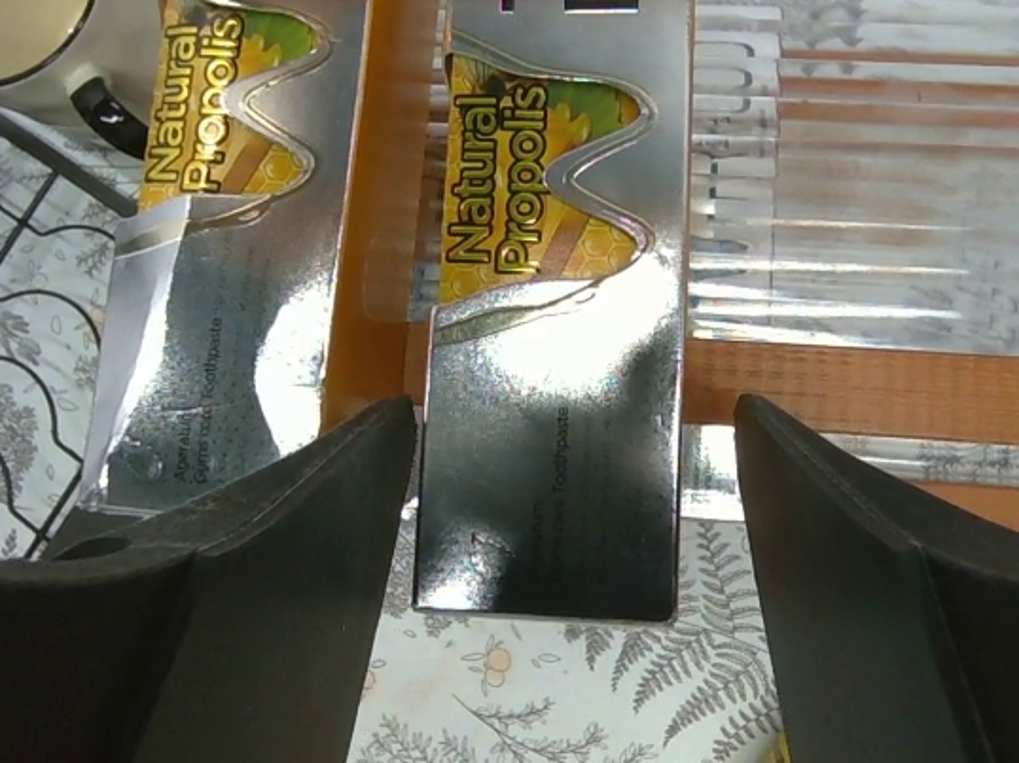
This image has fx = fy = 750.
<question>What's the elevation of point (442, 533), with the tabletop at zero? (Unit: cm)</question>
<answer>19.7</answer>
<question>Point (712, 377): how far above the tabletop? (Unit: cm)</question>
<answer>15.9</answer>
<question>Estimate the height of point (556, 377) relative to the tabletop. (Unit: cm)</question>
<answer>19.7</answer>
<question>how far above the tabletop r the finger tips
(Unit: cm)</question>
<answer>18.0</answer>
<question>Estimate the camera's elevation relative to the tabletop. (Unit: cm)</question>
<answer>33.0</answer>
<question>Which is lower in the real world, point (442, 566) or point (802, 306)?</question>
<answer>point (802, 306)</answer>
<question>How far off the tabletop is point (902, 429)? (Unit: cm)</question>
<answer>15.8</answer>
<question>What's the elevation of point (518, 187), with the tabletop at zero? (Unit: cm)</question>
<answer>19.7</answer>
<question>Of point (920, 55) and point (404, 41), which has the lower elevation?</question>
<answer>point (920, 55)</answer>
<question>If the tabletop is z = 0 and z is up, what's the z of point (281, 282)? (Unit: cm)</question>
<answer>19.9</answer>
